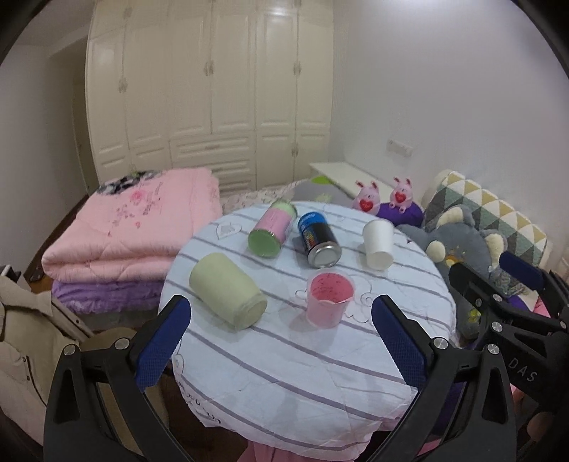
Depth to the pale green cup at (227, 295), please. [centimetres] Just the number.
27.6
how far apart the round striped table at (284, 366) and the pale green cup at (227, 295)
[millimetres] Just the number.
120
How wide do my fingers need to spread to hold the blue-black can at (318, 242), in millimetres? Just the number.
57
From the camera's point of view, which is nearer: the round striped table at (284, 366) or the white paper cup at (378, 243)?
round striped table
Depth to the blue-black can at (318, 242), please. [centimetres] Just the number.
38.3
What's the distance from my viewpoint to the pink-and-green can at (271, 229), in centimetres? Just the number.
40.5
